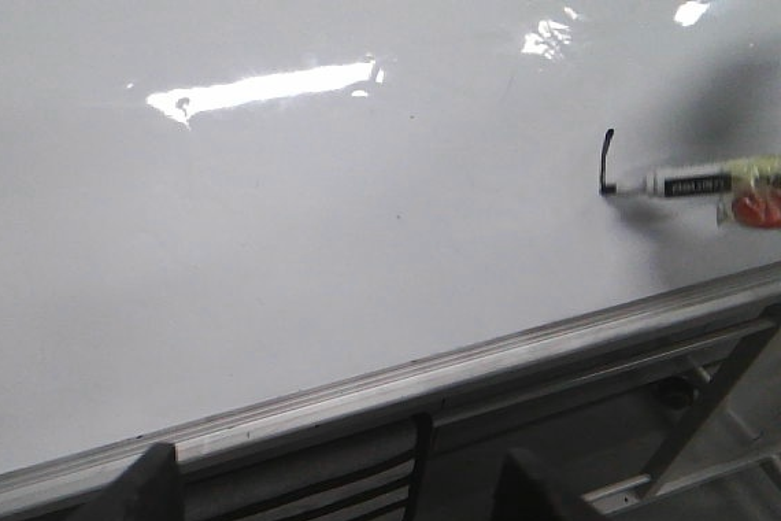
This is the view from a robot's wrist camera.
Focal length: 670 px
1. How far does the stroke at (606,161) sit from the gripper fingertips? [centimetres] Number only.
28.5
